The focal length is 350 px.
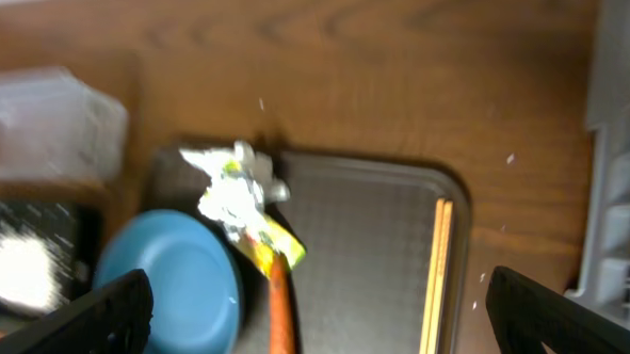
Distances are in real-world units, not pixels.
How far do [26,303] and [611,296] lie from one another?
0.718 m

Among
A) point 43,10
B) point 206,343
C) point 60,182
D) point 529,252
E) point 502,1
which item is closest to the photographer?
point 529,252

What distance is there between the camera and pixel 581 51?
1.108ft

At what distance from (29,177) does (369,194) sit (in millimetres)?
561

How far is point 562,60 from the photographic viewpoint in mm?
342

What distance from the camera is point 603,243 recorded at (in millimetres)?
269

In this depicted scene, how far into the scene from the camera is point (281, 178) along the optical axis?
41.9 centimetres

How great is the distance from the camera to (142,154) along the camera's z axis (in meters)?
0.497

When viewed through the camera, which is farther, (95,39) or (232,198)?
(95,39)

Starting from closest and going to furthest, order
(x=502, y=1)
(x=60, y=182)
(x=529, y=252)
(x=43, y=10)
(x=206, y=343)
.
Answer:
(x=529, y=252), (x=502, y=1), (x=206, y=343), (x=60, y=182), (x=43, y=10)

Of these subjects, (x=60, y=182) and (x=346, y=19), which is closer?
(x=346, y=19)

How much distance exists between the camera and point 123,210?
1.618 feet

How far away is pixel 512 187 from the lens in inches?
13.48

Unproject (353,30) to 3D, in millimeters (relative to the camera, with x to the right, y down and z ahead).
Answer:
(47, -178, 417)

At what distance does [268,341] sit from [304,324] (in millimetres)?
50

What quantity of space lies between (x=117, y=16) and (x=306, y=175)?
0.432 m

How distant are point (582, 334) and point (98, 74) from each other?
659 millimetres

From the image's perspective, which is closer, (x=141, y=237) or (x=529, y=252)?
(x=529, y=252)

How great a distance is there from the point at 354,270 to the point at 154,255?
0.266 metres

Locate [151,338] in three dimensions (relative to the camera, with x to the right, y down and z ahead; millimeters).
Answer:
(-210, 208, 444)

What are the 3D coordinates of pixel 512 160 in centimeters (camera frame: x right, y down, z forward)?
(19.7, -1.7, 34.5)

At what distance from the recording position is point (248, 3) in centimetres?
47.2

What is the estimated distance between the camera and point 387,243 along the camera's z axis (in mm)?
371
